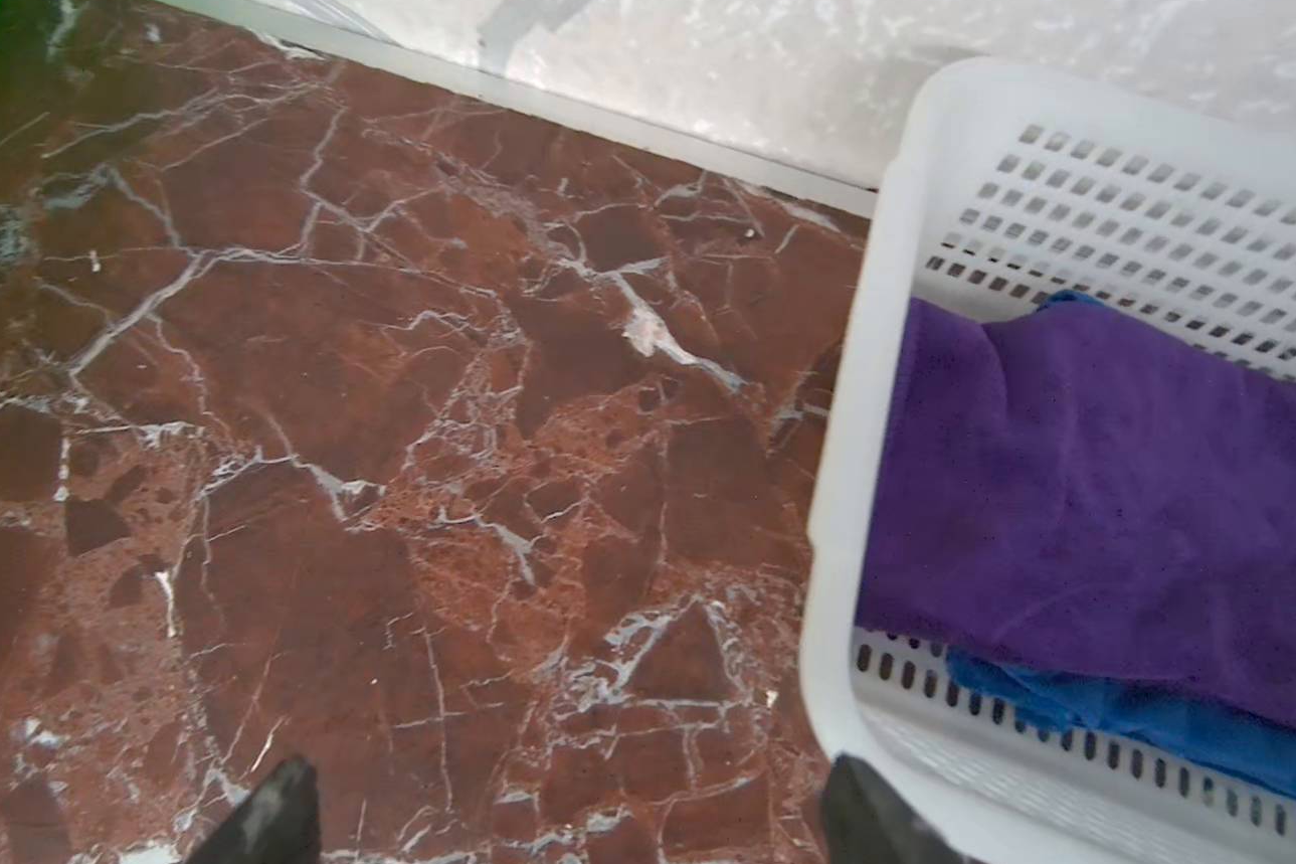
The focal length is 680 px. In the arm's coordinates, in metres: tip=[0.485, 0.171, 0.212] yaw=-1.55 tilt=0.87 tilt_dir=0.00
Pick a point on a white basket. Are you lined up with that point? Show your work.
White basket: at (848, 523)
Where the gripper would land, going straight down: (544, 734)
Error right in the image ~ 0.091 m
Error up in the image ~ 0.056 m
Image right, in the arm's axes = (cos(yaw), sin(yaw)) = (cos(-1.55), sin(-1.55)) = (0.021, -1.000)
Image up, in the arm's axes = (-sin(yaw), cos(yaw)) = (1.000, 0.021)
Move = error right * image right + error up * image up = 0.091 * (0.021, -1.000) + 0.056 * (1.000, 0.021) = (0.058, -0.090) m
Goal = tip + move = (0.485, 0.171) + (0.058, -0.090) = (0.543, 0.081) m
Distance to move = sqrt(0.058**2 + (-0.090)**2) = 0.107 m
Lined up (within 0.02 m)? 0.107 >= 0.02, so no
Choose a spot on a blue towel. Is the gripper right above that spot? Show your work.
Blue towel: at (1189, 739)
Where the gripper would land, going straight down: (544, 734)
Error right in the image ~ 0.253 m
Error up in the image ~ -0.004 m
Image right, in the arm's axes = (cos(yaw), sin(yaw)) = (cos(-1.55), sin(-1.55)) = (0.021, -1.000)
Image up, in the arm's axes = (-sin(yaw), cos(yaw)) = (1.000, 0.021)
Move = error right * image right + error up * image up = 0.253 * (0.021, -1.000) + (-0.004) * (1.000, 0.021) = (0.001, -0.253) m
Goal = tip + move = (0.485, 0.171) + (0.001, -0.253) = (0.486, -0.082) m
Distance to move = sqrt(0.001**2 + (-0.253)**2) = 0.253 m
Lined up (within 0.02 m)? 0.253 >= 0.02, so no
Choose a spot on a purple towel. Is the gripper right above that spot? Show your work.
Purple towel: at (1189, 503)
Where the gripper would land, going straight down: (544, 734)
Error right in the image ~ 0.263 m
Error up in the image ~ 0.078 m
Image right, in the arm's axes = (cos(yaw), sin(yaw)) = (cos(-1.55), sin(-1.55)) = (0.021, -1.000)
Image up, in the arm's axes = (-sin(yaw), cos(yaw)) = (1.000, 0.021)
Move = error right * image right + error up * image up = 0.263 * (0.021, -1.000) + 0.078 * (1.000, 0.021) = (0.084, -0.261) m
Goal = tip + move = (0.485, 0.171) + (0.084, -0.261) = (0.569, -0.090) m
Distance to move = sqrt(0.084**2 + (-0.261)**2) = 0.274 m
Lined up (within 0.02 m)? 0.274 >= 0.02, so no
